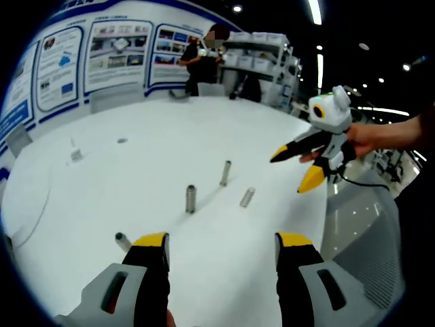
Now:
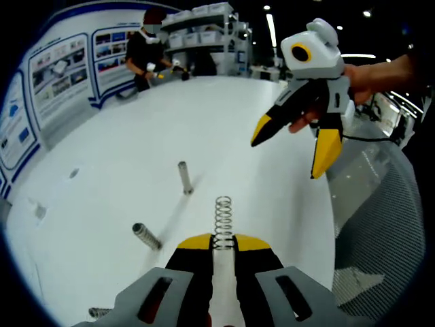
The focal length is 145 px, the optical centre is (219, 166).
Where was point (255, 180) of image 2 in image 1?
[272, 192]
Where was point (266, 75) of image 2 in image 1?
[305, 114]
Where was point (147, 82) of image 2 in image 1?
[198, 90]
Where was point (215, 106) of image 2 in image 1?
[255, 131]
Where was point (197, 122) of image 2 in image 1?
[238, 140]
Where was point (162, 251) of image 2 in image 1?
[193, 215]
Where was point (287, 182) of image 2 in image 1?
[295, 201]
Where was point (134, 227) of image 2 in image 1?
[189, 186]
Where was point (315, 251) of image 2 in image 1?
hidden
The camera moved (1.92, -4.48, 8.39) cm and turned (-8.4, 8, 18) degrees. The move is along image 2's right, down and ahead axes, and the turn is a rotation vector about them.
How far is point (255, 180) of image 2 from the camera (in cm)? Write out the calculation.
Match in image 1: (272, 192)
Lens distortion: small
With the camera's turn undone = (272, 192) rotated by (8.4, -8, -18) degrees = (252, 157)
Parallax in y = 157 - 180 = -23 px
Pixels from centre = 157 - 166 = -9 px
Depth = (focal length · move down - pixels from centre · move ahead) / parallax = (145 · (-4.48) - (-9) · 8.39) / (-23) = (-649.6 - (-75.51)) / (-23) = -574.09 / (-23) = 25.0 cm
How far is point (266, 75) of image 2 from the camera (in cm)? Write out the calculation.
Match in image 1: (305, 114)
Lens distortion: too large to triangulate
Depth ≈ 449.1 cm
